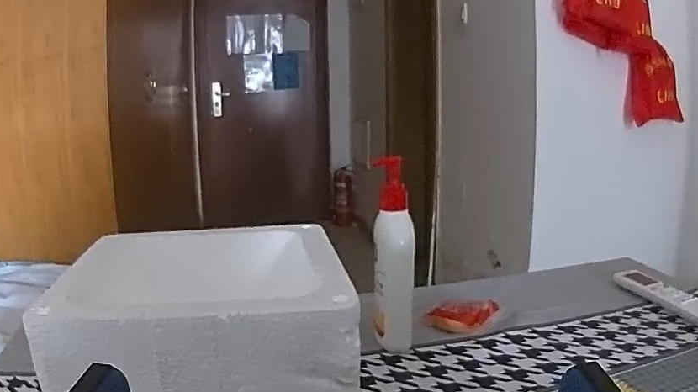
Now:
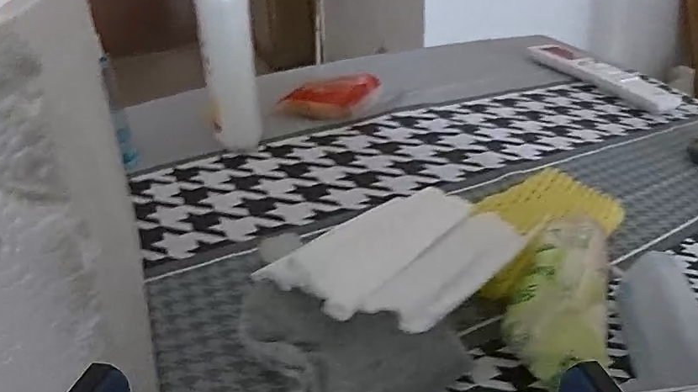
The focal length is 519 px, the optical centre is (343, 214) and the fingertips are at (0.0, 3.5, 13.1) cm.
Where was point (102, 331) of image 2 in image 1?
out of view
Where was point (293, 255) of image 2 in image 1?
out of view
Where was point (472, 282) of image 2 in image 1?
out of view
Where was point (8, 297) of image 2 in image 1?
out of view
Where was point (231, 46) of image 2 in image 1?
[401, 279]
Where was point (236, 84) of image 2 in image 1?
[400, 307]
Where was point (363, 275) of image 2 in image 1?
out of view
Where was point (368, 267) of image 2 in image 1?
out of view
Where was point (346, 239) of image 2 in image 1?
out of view
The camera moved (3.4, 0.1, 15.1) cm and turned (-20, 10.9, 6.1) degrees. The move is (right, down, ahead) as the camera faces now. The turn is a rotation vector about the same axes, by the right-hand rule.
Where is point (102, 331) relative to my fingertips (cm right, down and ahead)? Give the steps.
In image 1: out of view, so can't triangulate
Depth ≈ 13.8 cm
Right of the camera ≈ -7.1 cm
Down from the camera ≈ 3.4 cm
Offset = (right, down, depth) − fingertips = (-7.1, 3.4, 13.8) − (0.0, 3.5, 13.1) = (-7.1, -0.1, 0.7) cm
Between the fingers? no
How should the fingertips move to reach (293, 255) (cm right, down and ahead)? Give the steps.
In image 1: out of view, so can't triangulate
Depth ≈ 19.9 cm
Right of the camera = (x − centre x) × depth / focal length = (293 − 343) × 19.9 / 519 = -1.9 cm
Down from the camera = (y − centre y) × depth / focal length = (255 − 214) × 19.9 / 519 = 1.6 cm
Offset = (right, down, depth) − fingertips = (-1.9, 1.6, 19.9) − (0.0, 3.5, 13.1) = (-1.9, -1.9, 6.8) cm
Between the fingers? no
